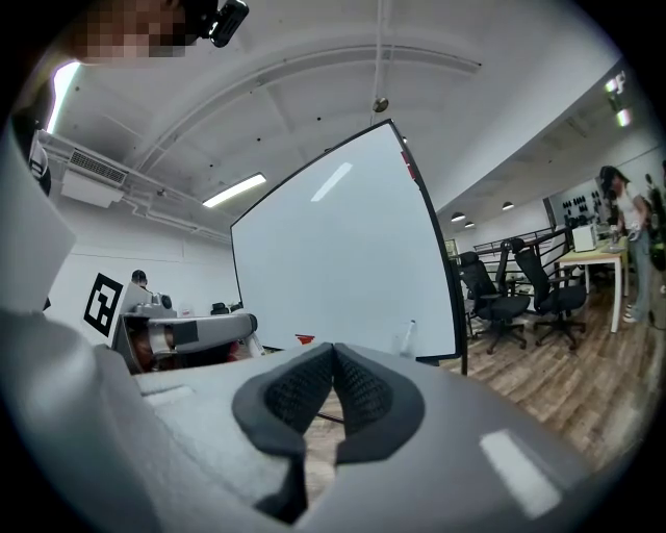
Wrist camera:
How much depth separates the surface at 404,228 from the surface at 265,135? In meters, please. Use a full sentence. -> The additional distance from the camera to the surface at 265,135, beyond the surface at 404,228, is 1.63 meters.
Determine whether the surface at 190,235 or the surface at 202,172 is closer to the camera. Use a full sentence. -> Comparing the surface at 190,235 with the surface at 202,172, the nearer to the camera is the surface at 202,172.
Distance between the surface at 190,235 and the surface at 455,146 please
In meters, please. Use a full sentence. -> The real-world distance between the surface at 190,235 and the surface at 455,146 is approximately 5.88 meters.
